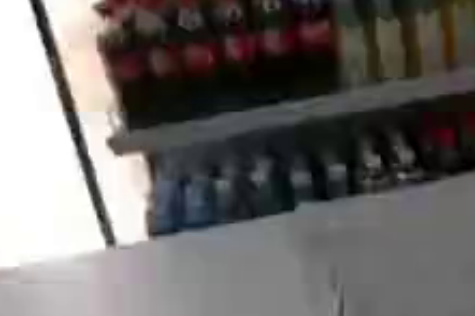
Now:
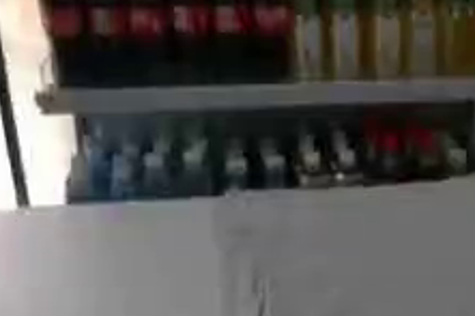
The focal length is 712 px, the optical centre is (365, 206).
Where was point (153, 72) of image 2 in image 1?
[213, 101]
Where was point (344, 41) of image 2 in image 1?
[389, 44]
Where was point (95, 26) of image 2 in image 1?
[153, 67]
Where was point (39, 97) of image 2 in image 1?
[111, 141]
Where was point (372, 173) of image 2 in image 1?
[433, 167]
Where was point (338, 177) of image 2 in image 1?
[400, 176]
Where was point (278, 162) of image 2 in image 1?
[340, 170]
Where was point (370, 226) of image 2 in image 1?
[431, 220]
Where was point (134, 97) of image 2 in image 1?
[198, 128]
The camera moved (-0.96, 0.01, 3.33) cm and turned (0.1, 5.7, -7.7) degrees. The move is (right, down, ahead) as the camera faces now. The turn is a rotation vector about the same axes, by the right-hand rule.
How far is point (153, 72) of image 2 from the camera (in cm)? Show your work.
Same point in image 1: (213, 101)
Lens distortion: small
Corrected for the turn = (213, 101) rotated by (-0.1, -5.7, 7.7) degrees = (153, 75)
Parallax in y = 75 - 72 = 3 px, too small to triangulate
Depth ≈ 128.9 cm
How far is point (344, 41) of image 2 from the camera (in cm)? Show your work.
Same point in image 1: (389, 44)
Lens distortion: small
Corrected for the turn = (389, 44) rotated by (-0.1, -5.7, 7.7) degrees = (340, 45)
Parallax in x = 340 - 344 = -4 px, too small to triangulate
Depth ≈ 131.1 cm
